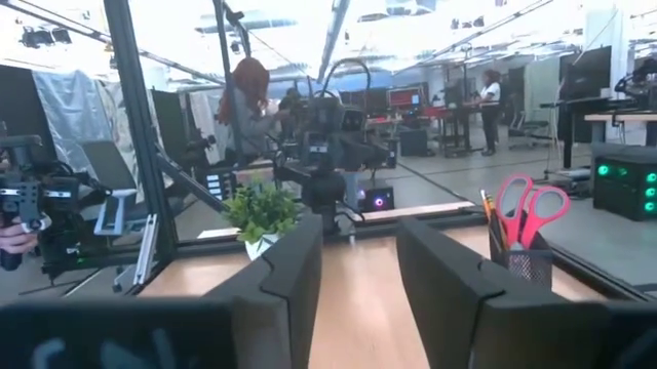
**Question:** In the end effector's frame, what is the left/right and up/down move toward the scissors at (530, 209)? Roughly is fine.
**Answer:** It's 10 inches to the right and 5 inches down.

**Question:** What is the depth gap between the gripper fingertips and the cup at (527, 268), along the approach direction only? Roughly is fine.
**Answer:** It's 10 inches.

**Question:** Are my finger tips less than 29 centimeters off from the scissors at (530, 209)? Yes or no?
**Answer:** no

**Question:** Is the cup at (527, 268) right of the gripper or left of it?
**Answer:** That's right.

